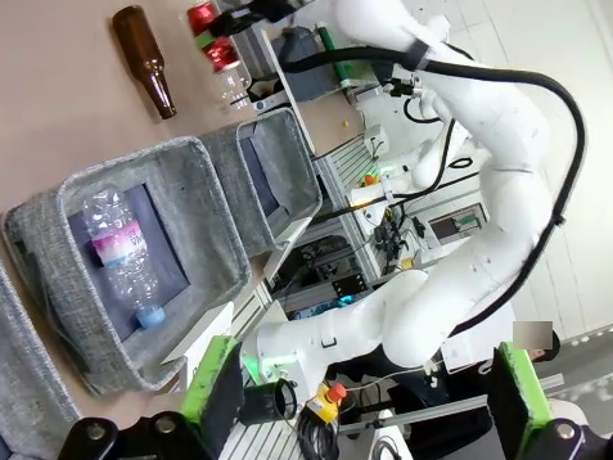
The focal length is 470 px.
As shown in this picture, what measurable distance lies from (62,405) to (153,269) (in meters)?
0.30

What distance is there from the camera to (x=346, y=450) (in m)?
1.23

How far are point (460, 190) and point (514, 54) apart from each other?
1.07m

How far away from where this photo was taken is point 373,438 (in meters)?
1.20

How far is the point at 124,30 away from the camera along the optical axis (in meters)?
0.65

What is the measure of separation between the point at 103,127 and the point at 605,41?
11.096 ft

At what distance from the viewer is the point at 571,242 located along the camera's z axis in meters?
3.25

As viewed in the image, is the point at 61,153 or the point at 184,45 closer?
the point at 61,153

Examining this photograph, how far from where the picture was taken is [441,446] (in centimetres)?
247.4

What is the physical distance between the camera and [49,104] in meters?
0.51

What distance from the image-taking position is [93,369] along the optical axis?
16.48 inches

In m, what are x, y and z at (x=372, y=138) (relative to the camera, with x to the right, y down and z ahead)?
(0.392, -0.556, 2.759)

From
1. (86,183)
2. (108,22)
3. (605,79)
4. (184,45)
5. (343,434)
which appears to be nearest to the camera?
(86,183)

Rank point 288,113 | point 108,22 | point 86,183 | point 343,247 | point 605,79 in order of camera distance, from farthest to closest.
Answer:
1. point 605,79
2. point 343,247
3. point 288,113
4. point 108,22
5. point 86,183

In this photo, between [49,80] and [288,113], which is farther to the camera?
[288,113]

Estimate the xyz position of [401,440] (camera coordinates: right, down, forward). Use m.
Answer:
(0.272, 0.614, 1.249)

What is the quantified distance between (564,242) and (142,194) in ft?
11.42

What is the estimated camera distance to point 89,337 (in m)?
0.40

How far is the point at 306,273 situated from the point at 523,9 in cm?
234.1

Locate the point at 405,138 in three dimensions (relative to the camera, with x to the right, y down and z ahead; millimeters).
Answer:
(616, -578, 2840)

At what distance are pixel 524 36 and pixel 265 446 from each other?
309.4 centimetres

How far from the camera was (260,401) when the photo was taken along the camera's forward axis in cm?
86.8

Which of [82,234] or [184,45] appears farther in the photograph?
[184,45]
